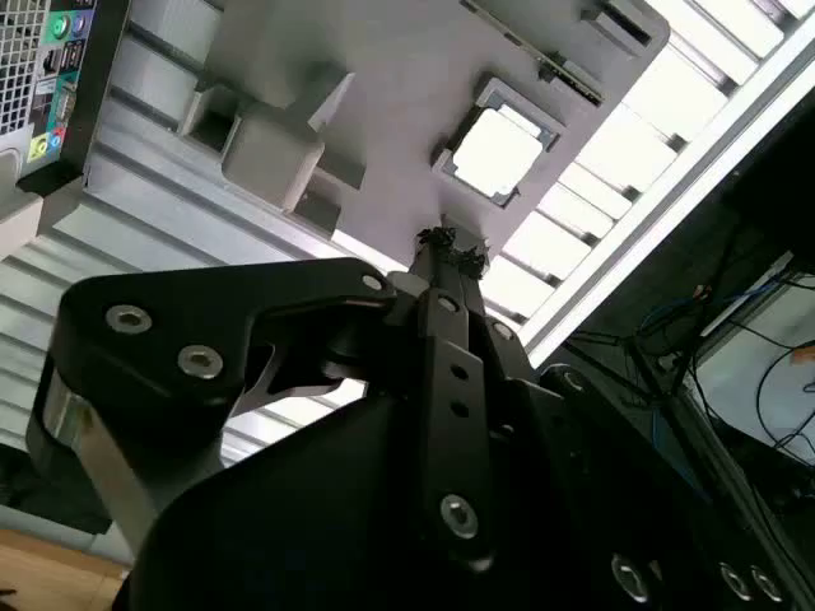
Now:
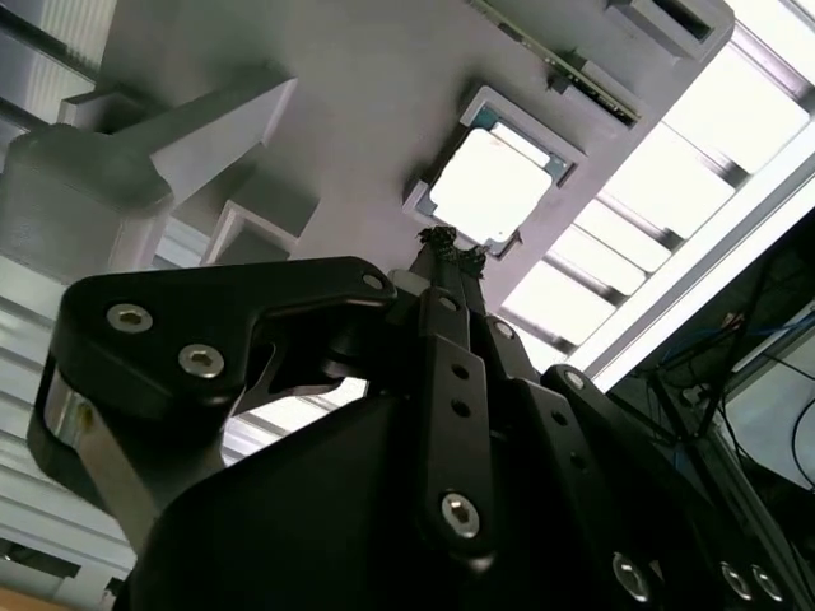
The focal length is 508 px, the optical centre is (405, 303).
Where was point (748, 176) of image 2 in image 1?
[686, 143]
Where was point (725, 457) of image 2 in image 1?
[695, 414]
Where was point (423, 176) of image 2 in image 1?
[447, 145]
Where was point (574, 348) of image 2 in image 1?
[560, 282]
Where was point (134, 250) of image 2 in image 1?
[306, 176]
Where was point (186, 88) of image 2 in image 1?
[269, 80]
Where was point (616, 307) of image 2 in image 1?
[592, 248]
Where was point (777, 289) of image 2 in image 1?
[741, 262]
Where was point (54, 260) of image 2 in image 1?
[259, 183]
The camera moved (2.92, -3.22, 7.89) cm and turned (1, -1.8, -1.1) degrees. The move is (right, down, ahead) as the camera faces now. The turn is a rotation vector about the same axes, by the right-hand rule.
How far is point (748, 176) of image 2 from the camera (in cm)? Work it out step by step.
Same point in image 1: (686, 143)
Lens distortion: small
Without the rotation = (686, 143) rotated by (-1, 1.8, 1.1) degrees = (709, 156)
Parallax in x = 709 - 748 = -39 px
Pixels from centre = 709 - 405 = 304 px
Depth = (focal length * move right - pixels from centre * move ahead) / parallax = (508 * 2.92 - 304 * 7.89) / (-39) = (1483.36 - 2398.56) / (-39) = -915.2 / (-39) = 23.5 cm
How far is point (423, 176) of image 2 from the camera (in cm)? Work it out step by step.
Same point in image 1: (447, 145)
Lens distortion: small
Without the rotation = (447, 145) rotated by (-1, 1.8, 1.1) degrees = (466, 155)
Parallax in x = 466 - 423 = 43 px
Pixels from centre = 466 - 405 = 61 px
Depth = (focal length * move right - pixels from centre * move ahead) / parallax = (508 * 2.92 - 61 * 7.89) / 43 = (1483.36 - 481.29) / 43 = 1002.07 / 43 = 23.3 cm
